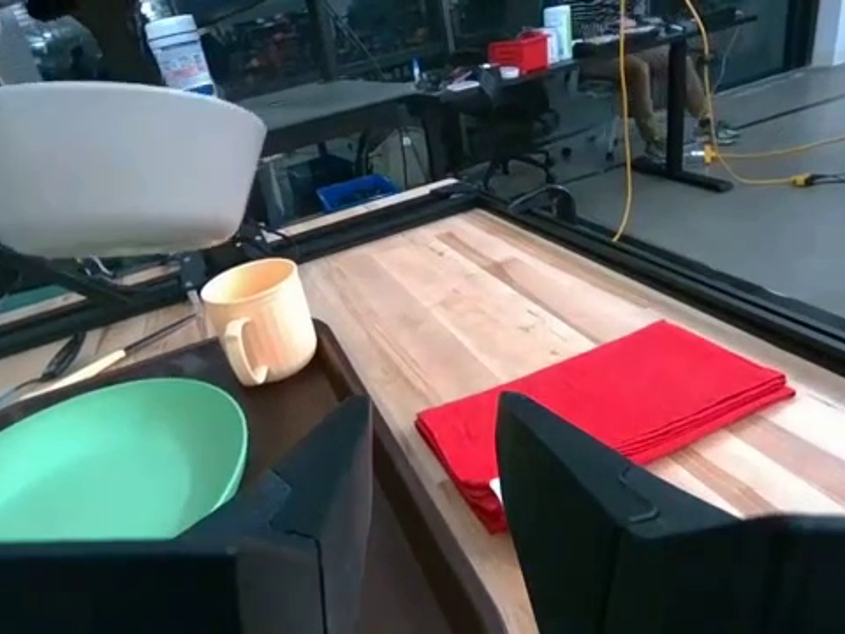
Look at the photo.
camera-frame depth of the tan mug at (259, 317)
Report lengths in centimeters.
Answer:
I'd estimate 47.2 centimeters.
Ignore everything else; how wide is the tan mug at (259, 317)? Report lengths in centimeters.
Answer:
My estimate is 8.6 centimeters.
